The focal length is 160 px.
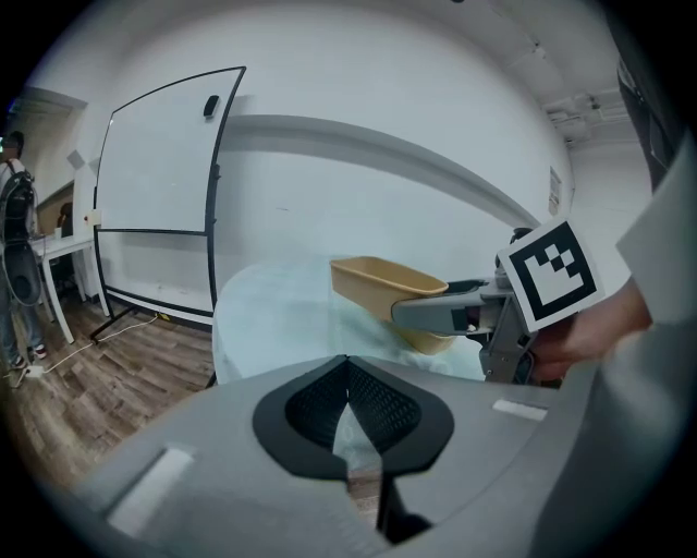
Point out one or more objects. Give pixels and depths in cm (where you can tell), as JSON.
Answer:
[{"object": "plain white wall", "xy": [381, 143], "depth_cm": 83.4}, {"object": "whiteboard", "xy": [159, 164]}]

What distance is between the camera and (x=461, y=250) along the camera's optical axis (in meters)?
1.160

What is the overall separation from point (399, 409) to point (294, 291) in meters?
0.416

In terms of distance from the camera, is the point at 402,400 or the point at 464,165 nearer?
the point at 402,400

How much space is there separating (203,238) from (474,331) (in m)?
1.358

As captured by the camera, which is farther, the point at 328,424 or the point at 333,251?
the point at 333,251

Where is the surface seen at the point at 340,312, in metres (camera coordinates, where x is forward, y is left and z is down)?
(0.376, 0.019, 0.083)

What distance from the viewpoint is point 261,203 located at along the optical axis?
0.894 meters

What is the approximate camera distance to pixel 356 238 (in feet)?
3.415

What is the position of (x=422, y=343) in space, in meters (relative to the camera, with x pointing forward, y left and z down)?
(0.276, -0.135, 0.124)

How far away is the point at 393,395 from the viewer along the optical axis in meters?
0.066

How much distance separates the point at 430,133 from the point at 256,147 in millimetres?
1056

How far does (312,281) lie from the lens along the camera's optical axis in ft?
1.738

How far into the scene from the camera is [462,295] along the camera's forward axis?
0.425ft

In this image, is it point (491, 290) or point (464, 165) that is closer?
point (491, 290)

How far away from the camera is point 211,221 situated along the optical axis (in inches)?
24.67

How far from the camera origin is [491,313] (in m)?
0.108

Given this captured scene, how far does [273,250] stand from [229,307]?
0.762 metres
